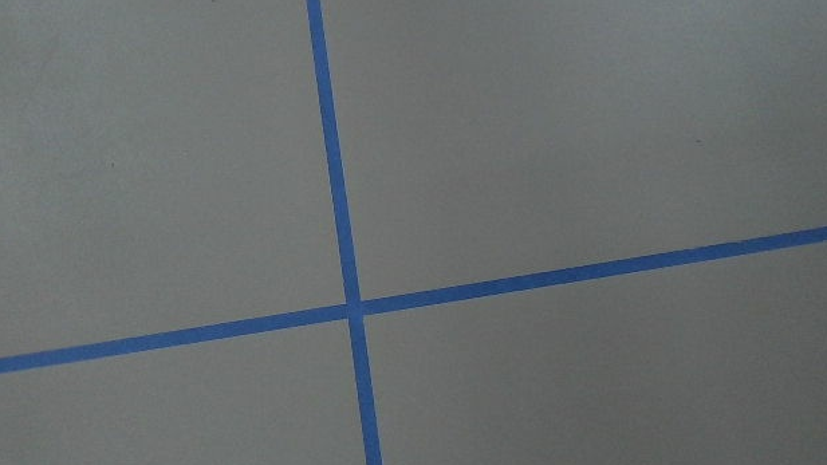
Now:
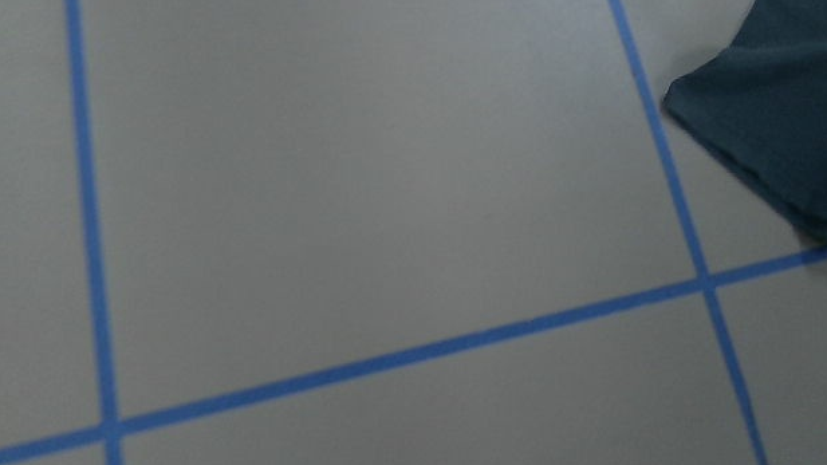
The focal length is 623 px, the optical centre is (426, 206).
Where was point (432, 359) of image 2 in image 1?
[641, 271]
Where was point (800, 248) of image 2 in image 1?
out of view
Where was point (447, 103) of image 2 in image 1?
[658, 32]
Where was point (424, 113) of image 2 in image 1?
[635, 40]
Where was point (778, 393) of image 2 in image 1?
out of view
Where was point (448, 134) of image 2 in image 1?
[659, 61]
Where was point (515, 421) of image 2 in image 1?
[721, 334]
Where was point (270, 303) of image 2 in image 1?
[491, 210]
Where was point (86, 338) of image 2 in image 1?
[332, 229]
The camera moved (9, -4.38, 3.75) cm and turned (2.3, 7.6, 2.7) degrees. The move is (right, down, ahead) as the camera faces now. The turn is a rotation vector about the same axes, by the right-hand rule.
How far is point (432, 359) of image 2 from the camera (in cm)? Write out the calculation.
Match in image 1: (641, 271)
Lens distortion: small
Corrected for the turn = (641, 271) rotated by (-2.3, -7.6, -2.7) degrees = (556, 286)
Parallax in x = 556 - 432 = 124 px
Pixels from centre = 556 - 426 = 130 px
Depth = (focal length × move right - pixels from centre × move ahead) / parallax = (623 × 9 - 130 × 3.75) / 124 = (5607 - 487.5) / 124 = 5119.5 / 124 = 41.3 cm
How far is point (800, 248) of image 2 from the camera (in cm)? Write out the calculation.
Match in image 1: out of view, so can't triangulate
Depth by eye ≈ 46.4 cm
